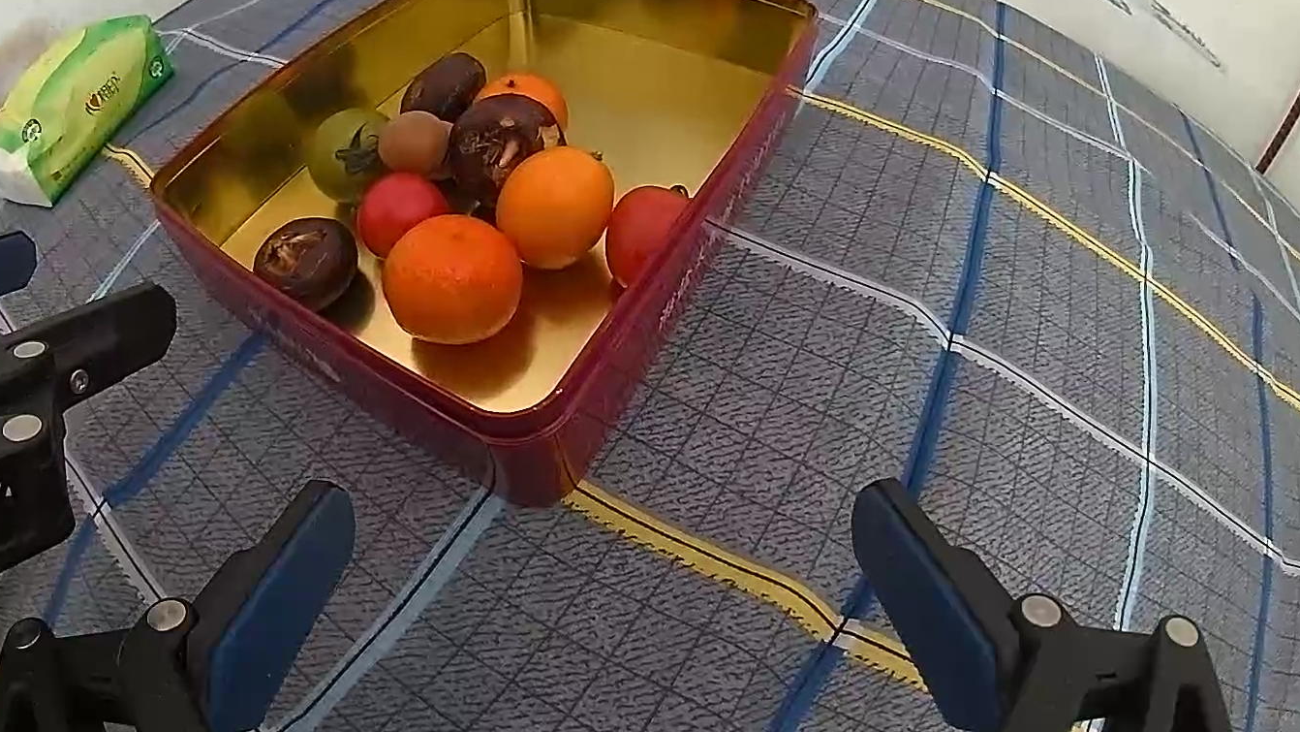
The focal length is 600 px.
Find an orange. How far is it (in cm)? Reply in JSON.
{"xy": [453, 277], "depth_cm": 16.1}
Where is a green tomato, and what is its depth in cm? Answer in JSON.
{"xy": [341, 154], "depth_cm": 19.6}
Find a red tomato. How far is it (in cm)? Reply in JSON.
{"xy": [394, 203], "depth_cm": 18.6}
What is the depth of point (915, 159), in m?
0.242
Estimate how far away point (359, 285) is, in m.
0.198
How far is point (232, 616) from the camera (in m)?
0.060
